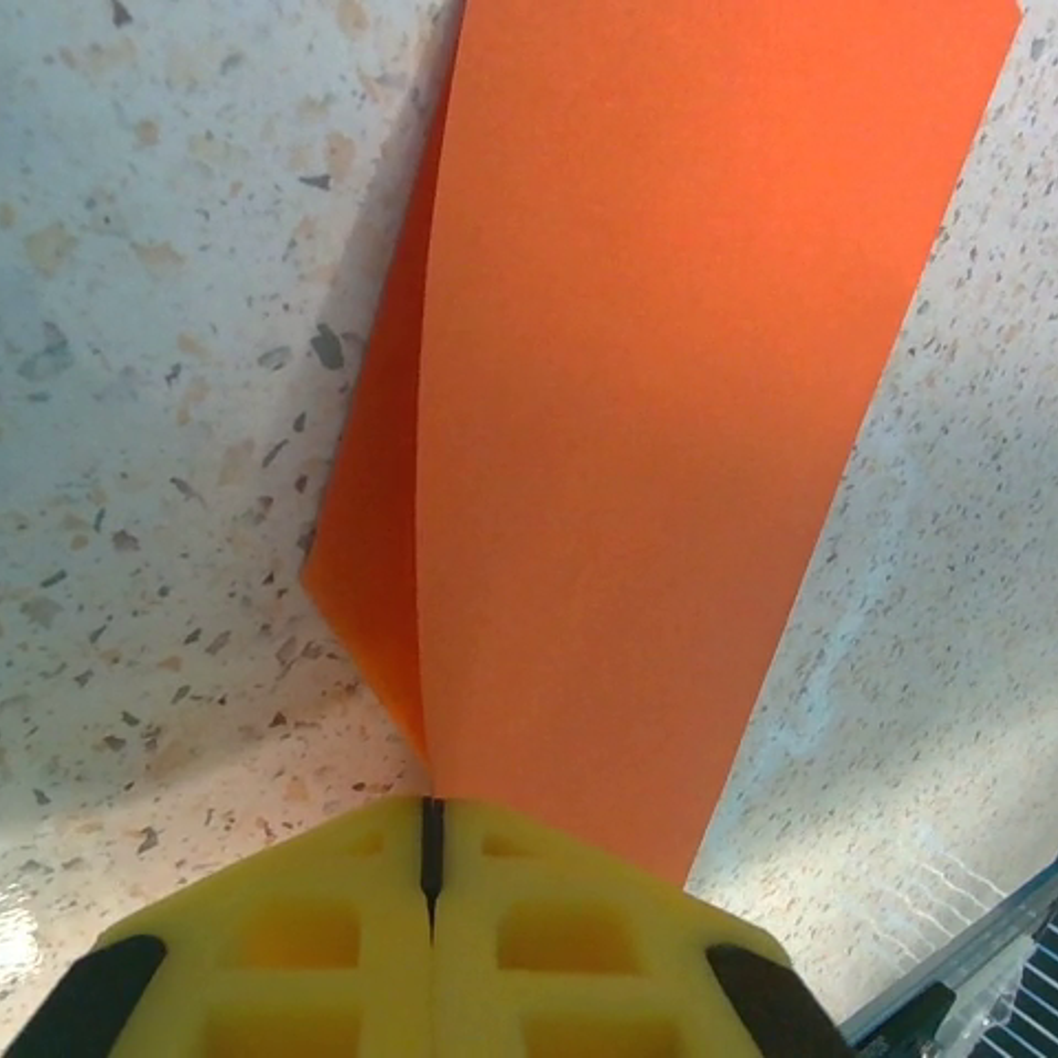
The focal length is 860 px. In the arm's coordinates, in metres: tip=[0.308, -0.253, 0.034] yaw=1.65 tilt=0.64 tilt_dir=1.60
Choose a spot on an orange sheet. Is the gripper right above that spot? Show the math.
Orange sheet: at (679, 199)
Where the gripper would land: (325, 724)
Error right in the image ≈ 0.053 m
Error up in the image ≈ 0.059 m
Image right, in the arm's axes = (cos(yaw), sin(yaw)) = (cos(1.65), sin(1.65)) = (-0.079, 0.997)
Image up, in the arm's axes = (-sin(yaw), cos(yaw)) = (-0.997, -0.079)
Move = error right × image right + error up × image up = 0.053 × (-0.079, 0.997) + 0.059 × (-0.997, -0.079) = (-0.063, 0.048) m
Goal = tip + move = (0.308, -0.253) + (-0.063, 0.048) = (0.245, -0.205) m
Distance to move = √((-0.063)² + 0.048²) = 0.079 m
Lined up (within 0.02 m)? 0.079 ≥ 0.02, so no
